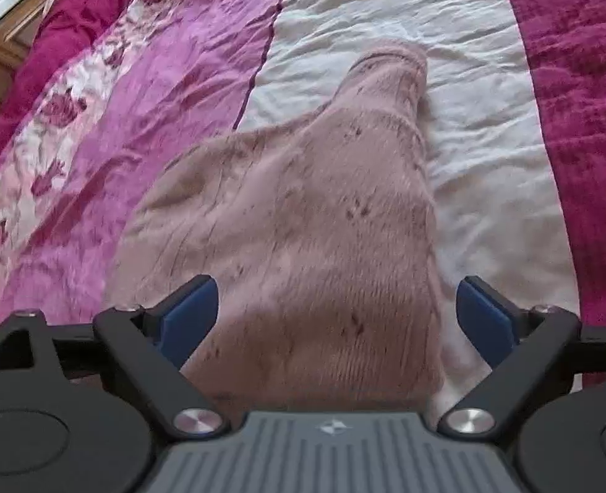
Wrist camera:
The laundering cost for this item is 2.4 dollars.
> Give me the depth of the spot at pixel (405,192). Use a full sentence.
The range from the camera to the spot at pixel (405,192) is 21.1 centimetres.
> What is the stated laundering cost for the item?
2.4 dollars.
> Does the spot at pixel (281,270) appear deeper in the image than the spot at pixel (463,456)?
Yes.
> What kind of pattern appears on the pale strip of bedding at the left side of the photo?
The pale strip has a floral pattern in pink and magenta tones.
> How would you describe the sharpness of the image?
Somewhat soft and slightly blurred.
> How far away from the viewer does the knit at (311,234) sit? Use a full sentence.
From the lens, the knit at (311,234) is about 22.0 centimetres away.
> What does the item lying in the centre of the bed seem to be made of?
It seems to be made of a soft knitted fabric.
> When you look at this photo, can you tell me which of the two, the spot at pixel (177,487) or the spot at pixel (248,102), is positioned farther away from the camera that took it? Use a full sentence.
Between the spot at pixel (177,487) and the spot at pixel (248,102), the one lying at greater depth is the spot at pixel (248,102).
